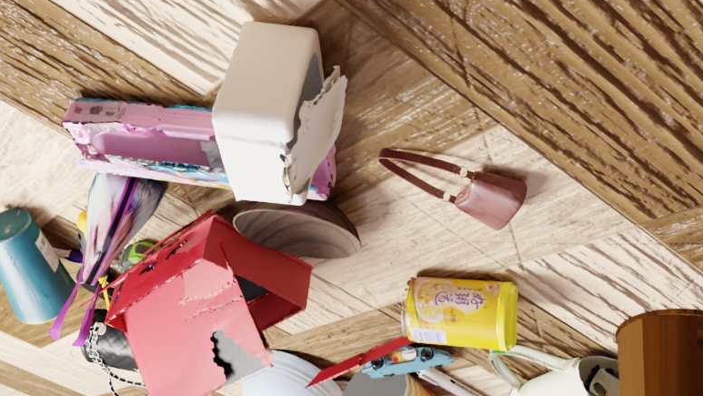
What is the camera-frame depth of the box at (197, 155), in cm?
70.3
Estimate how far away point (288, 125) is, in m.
0.536
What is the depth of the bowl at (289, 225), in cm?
76.7
